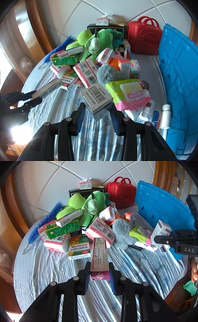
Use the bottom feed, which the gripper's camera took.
Query: Grasp planning: width of the long pink carton @ (100, 254)?
1) 28 millimetres 2) 17 millimetres 3) 11 millimetres
Result: 1)
Query: Range to the long pink carton @ (100, 254)?
1) 65 millimetres 2) 133 millimetres
Result: 2)
